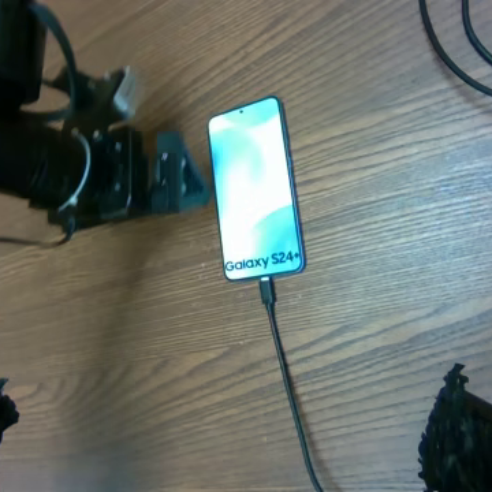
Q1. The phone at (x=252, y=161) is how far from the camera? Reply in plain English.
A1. From where the picture was taken, the phone at (x=252, y=161) is about 40.1cm away.

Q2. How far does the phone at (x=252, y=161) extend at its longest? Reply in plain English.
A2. Taking its longest dimension, the phone at (x=252, y=161) measures about 15.7cm.

